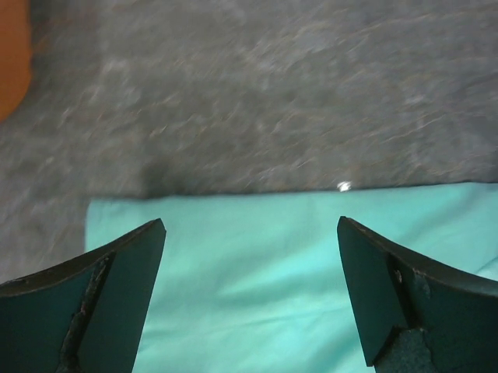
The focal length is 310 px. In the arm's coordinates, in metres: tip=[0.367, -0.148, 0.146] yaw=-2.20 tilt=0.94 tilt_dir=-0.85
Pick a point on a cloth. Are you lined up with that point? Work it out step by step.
Cloth: at (257, 272)
Spot straight below the gripper: (209, 213)
Gap right in the picture: about 0.045 m
Gap up in the picture: about -0.057 m
Picture right, in the arm's axes = (cos(yaw), sin(yaw)) = (cos(-2.20), sin(-2.20)) = (-0.589, -0.808)
Picture up, in the arm's axes = (-sin(yaw), cos(yaw)) = (0.808, -0.589)
Move = gap right * picture right + gap up * picture up = 0.045 * (-0.589, -0.808) + (-0.057) * (0.808, -0.589) = (-0.073, -0.003) m
New position = tip + move = (0.367, -0.148) + (-0.073, -0.003) = (0.294, -0.151) m
Length of the move = sqrt((-0.073)^2 + (-0.003)^2) = 0.073 m
Lined up (within 0.02 m)? 0.073 >= 0.02, so no
